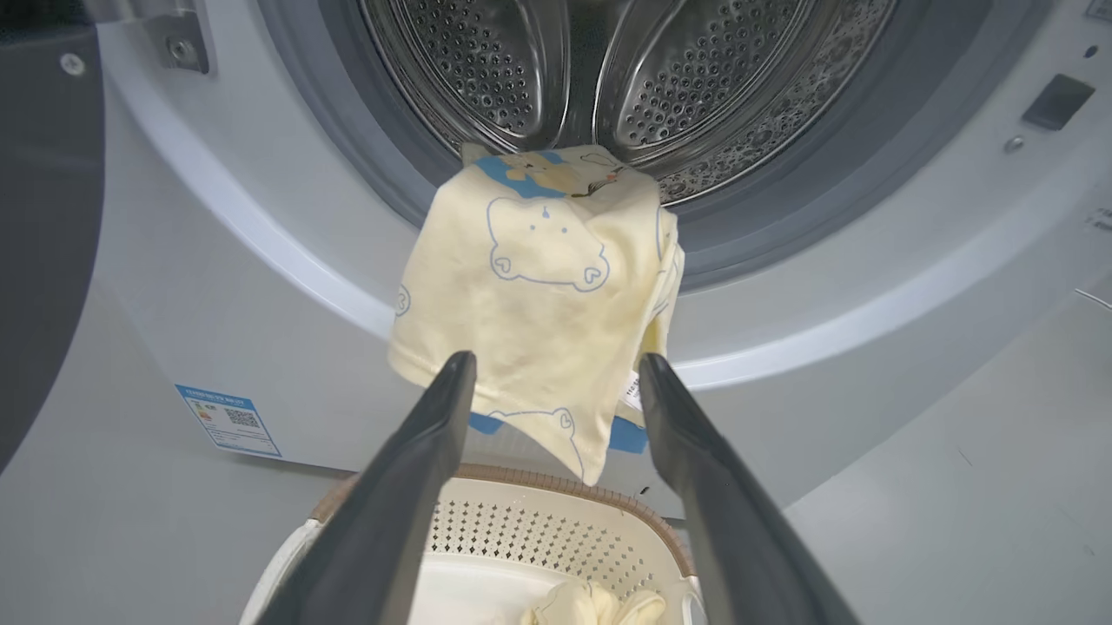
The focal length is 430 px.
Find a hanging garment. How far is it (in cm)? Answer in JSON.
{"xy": [539, 286], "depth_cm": 22.4}
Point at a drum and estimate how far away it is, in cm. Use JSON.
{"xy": [607, 69], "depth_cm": 51.4}
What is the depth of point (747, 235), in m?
0.236
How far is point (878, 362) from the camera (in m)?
0.272
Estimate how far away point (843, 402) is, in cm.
30.2
